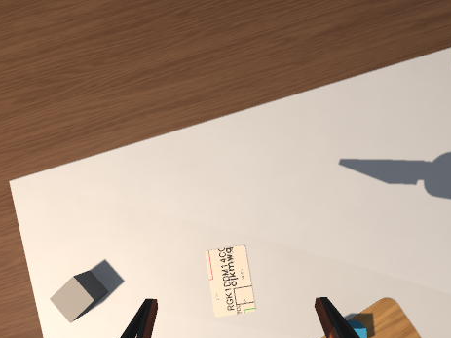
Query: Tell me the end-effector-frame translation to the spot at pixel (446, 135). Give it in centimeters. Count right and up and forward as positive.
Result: +29.5, +1.1, +26.6
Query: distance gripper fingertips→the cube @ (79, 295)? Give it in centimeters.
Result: 29.0
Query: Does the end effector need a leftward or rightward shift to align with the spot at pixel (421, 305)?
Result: right
